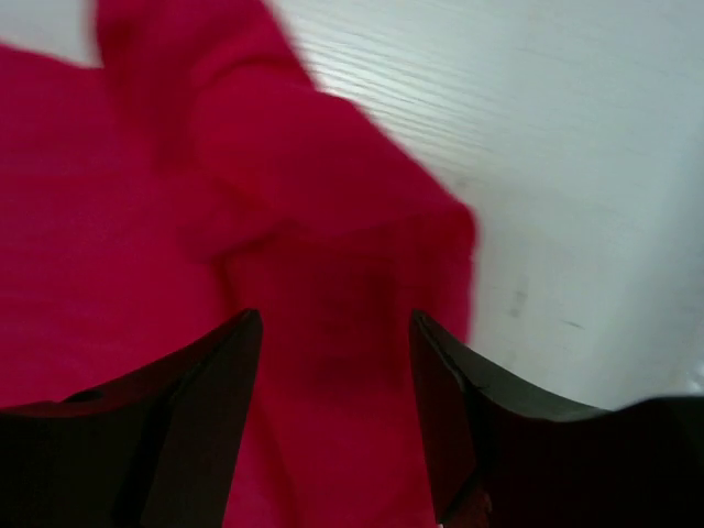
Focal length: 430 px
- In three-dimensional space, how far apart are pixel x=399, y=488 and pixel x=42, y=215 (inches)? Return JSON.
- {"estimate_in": 8.8}
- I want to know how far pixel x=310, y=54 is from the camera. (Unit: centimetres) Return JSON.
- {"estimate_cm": 18.8}
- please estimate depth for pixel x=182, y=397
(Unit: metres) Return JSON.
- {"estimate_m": 0.079}
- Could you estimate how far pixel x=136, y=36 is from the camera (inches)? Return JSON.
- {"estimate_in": 7.0}
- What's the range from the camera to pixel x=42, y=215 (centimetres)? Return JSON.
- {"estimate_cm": 19.8}
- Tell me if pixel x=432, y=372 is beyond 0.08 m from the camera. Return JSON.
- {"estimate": true}
